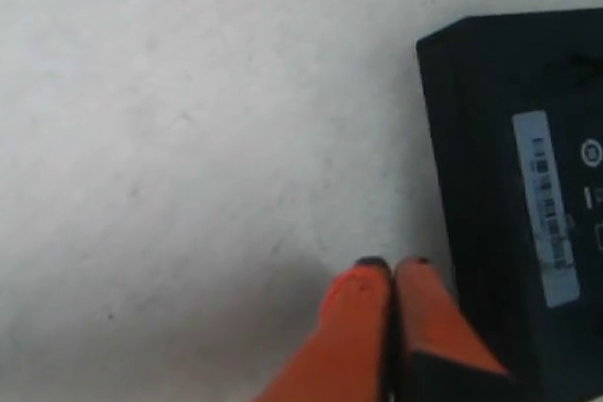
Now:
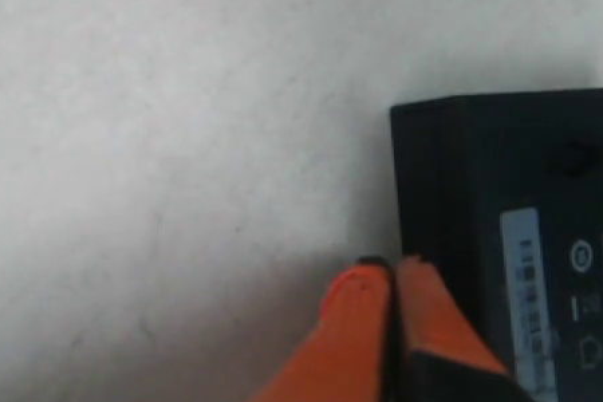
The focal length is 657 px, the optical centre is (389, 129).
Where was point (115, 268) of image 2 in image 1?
[296, 198]
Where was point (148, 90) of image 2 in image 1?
[315, 69]
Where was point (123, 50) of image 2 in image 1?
[298, 39]
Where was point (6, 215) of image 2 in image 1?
[225, 155]
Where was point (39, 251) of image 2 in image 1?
[246, 182]
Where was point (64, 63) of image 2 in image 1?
[260, 49]
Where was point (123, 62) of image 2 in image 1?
[298, 48]
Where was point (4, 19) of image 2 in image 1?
[221, 18]
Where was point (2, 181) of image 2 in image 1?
[222, 132]
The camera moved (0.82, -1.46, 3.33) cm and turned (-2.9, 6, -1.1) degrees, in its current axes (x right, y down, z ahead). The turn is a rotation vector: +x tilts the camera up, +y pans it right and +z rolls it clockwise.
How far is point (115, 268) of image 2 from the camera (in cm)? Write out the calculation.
Match in image 1: (296, 198)
Lens distortion: small
Corrected for the turn = (296, 198) rotated by (2.9, -6, 1.1) degrees = (224, 163)
Parallax in x = 224 - 115 = 109 px
Pixels from centre = 224 - 389 = -165 px
Depth = (focal length * move right - pixels from centre * move ahead) / parallax = (657 * 0.82 - (-165) * 3.33) / 109 = (538.74 - (-549.45)) / 109 = 1088.19 / 109 = 10.0 cm
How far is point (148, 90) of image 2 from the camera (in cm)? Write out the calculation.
Match in image 1: (315, 69)
Lens distortion: small
Corrected for the turn = (315, 69) rotated by (2.9, -6, 1.1) degrees = (245, 32)
Parallax in x = 245 - 148 = 97 px
Pixels from centre = 245 - 389 = -144 px
Depth = (focal length * move right - pixels from centre * move ahead) / parallax = (657 * 0.82 - (-144) * 3.33) / 97 = (538.74 - (-479.52)) / 97 = 1018.26 / 97 = 10.5 cm
